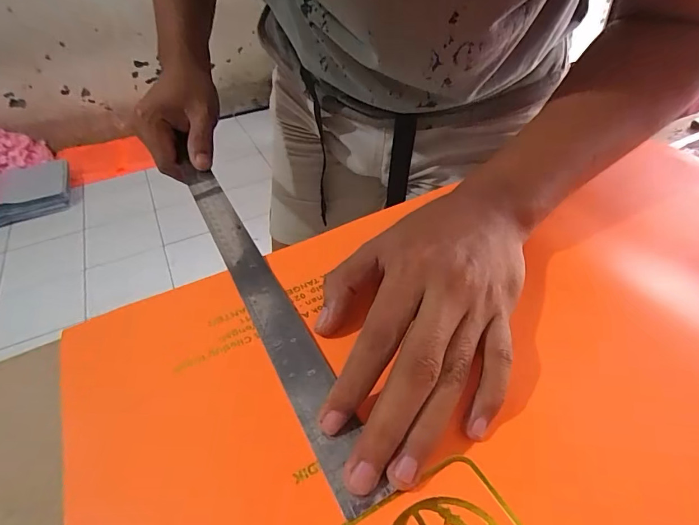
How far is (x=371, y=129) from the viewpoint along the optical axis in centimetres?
50.8

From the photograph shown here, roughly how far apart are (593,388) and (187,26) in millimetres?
493

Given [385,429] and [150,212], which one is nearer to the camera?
[385,429]

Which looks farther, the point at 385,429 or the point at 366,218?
the point at 366,218

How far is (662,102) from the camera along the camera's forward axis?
0.946 ft

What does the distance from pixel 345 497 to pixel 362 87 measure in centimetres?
36.9

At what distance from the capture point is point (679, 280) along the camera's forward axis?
263 millimetres

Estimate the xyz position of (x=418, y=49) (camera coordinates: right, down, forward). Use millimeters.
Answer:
(52, -159, 313)

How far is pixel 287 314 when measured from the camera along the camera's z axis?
0.860 ft

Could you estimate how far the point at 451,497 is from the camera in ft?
0.573

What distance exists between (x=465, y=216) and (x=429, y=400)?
0.113 m

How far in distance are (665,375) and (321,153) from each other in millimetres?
453

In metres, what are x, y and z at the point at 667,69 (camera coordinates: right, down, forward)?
(0.226, -0.136, 0.286)

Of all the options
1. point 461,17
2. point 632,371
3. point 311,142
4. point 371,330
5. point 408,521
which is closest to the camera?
point 408,521

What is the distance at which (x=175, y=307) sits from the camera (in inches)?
10.62

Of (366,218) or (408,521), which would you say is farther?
(366,218)

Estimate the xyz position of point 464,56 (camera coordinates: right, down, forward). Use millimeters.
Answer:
(87, -156, 315)

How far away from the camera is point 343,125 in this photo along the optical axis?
523 mm

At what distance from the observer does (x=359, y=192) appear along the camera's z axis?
2.054 ft

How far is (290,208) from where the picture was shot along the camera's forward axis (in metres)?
0.623

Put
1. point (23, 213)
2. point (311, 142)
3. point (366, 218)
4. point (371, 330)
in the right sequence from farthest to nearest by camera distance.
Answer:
1. point (23, 213)
2. point (311, 142)
3. point (366, 218)
4. point (371, 330)

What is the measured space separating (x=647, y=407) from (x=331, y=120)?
435 millimetres

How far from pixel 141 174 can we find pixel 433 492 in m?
2.593
